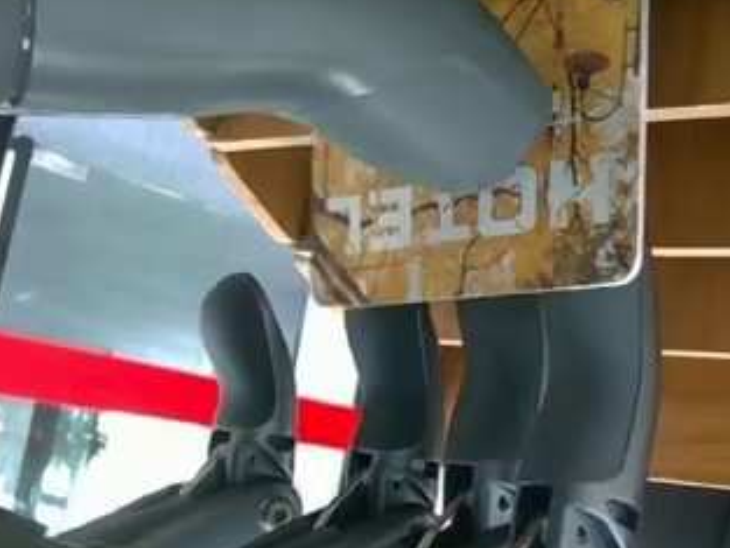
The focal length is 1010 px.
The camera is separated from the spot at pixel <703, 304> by 0.159 m.
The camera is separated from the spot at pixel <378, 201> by 0.136 m.
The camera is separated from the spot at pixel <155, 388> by 0.805 m.
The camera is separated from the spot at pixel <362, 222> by 0.137 m.
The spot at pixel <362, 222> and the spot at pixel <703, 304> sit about 0.060 m from each other.
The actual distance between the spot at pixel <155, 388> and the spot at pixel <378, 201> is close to 0.695 m.
